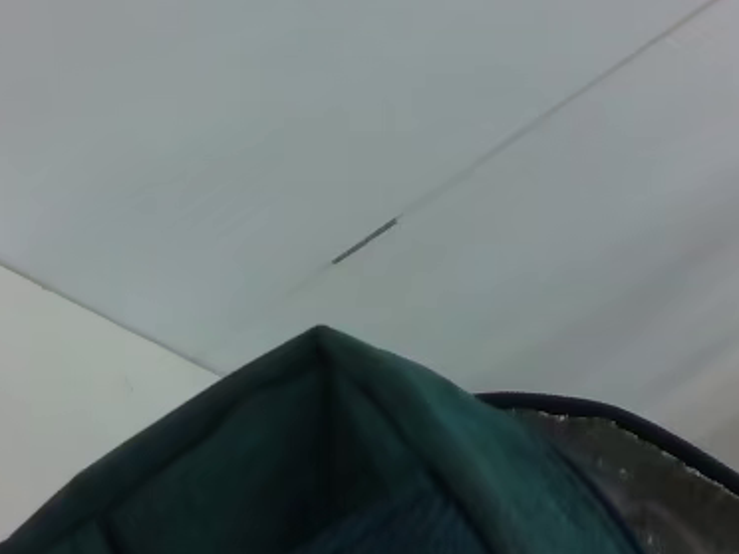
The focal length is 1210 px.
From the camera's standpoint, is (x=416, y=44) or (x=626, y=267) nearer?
(x=416, y=44)

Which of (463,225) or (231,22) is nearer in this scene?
(231,22)

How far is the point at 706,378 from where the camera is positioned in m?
1.353

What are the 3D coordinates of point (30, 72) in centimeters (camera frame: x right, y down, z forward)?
(-12.1, -7.4, 43.2)

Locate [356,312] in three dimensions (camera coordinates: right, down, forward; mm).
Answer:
(-8, 22, 748)

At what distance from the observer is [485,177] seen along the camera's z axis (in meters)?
0.681

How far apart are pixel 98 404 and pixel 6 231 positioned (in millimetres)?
89

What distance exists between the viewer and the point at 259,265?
0.634 meters

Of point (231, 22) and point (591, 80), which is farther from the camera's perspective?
point (591, 80)

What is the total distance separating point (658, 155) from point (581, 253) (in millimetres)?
100

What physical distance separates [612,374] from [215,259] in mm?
631

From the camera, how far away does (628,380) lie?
1.202 metres

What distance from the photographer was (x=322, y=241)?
2.127 feet

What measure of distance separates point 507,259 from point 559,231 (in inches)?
1.48

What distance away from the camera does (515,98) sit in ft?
2.046

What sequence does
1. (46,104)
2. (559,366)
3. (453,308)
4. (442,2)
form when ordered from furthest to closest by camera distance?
(559,366) → (453,308) → (442,2) → (46,104)

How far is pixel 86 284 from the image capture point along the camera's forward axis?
0.568m

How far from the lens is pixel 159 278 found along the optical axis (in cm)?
59.6

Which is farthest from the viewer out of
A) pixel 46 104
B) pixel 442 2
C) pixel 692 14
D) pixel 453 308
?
pixel 453 308

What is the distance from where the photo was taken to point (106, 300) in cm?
58.8

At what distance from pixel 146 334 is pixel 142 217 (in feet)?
0.368

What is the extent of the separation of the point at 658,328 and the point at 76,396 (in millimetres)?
695

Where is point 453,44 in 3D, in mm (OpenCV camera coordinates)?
(37, -104, 554)
